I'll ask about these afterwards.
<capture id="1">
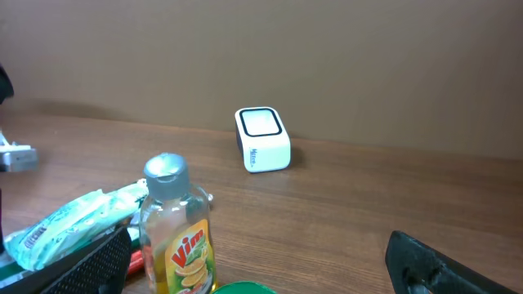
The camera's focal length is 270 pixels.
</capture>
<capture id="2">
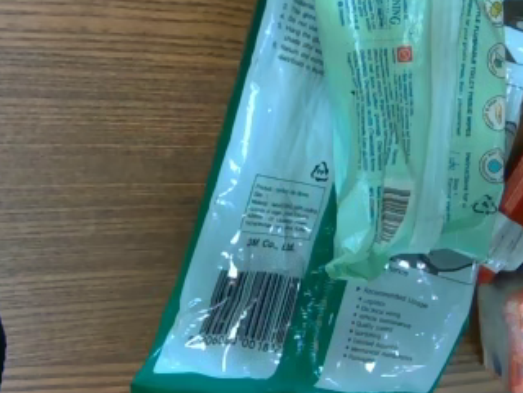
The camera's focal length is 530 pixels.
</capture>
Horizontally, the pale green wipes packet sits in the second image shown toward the right.
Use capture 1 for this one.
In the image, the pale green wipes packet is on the left.
